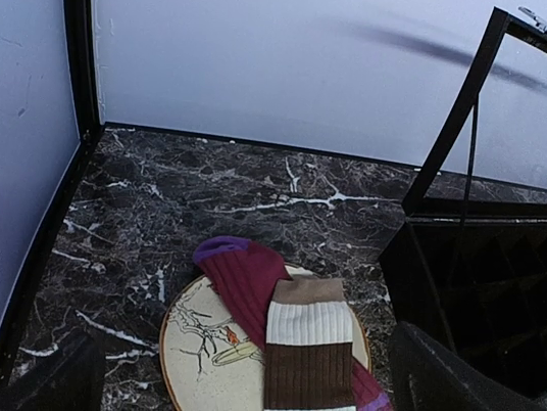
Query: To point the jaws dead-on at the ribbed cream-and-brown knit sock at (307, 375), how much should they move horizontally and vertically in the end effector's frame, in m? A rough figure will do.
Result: 0.06 m right / 0.20 m down
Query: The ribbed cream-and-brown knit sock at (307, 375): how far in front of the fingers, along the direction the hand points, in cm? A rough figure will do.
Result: 11 cm
